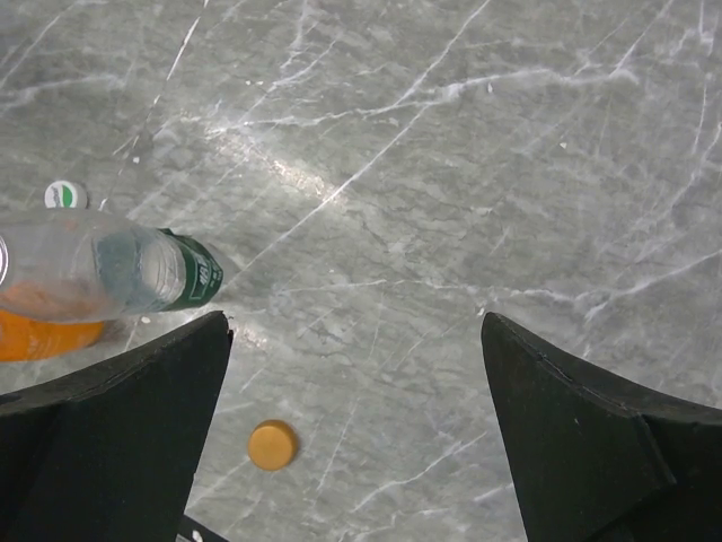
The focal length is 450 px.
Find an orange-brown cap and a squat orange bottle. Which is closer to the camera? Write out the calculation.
Orange-brown cap: pixel (272, 444), depth ~ 36.9 cm
Squat orange bottle: pixel (45, 333), depth ~ 32.8 cm
Comparison: 32.8 < 36.9
Answer: squat orange bottle
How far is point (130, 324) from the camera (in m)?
0.39
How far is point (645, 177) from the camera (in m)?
0.36
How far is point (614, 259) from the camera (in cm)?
36.0
